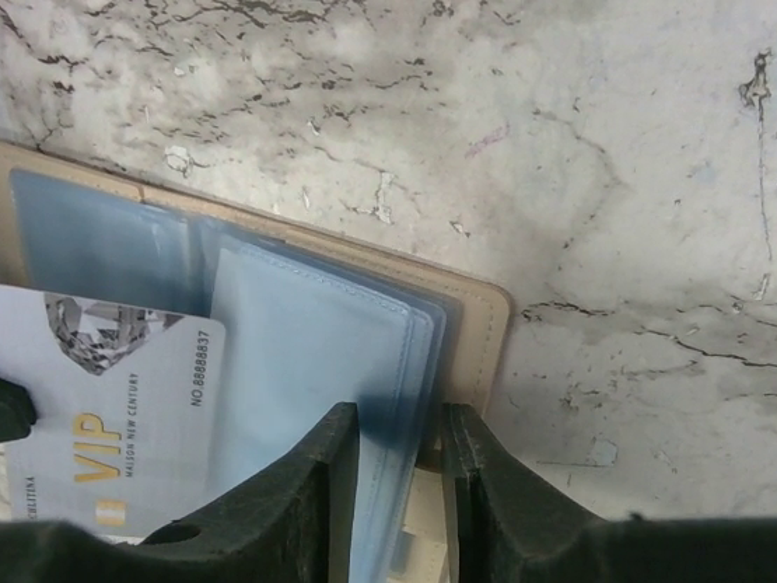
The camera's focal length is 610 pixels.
[request] If the gripper were to line up with the white credit card, would it shift left or right? Tell me briefly.
[reply] Left.
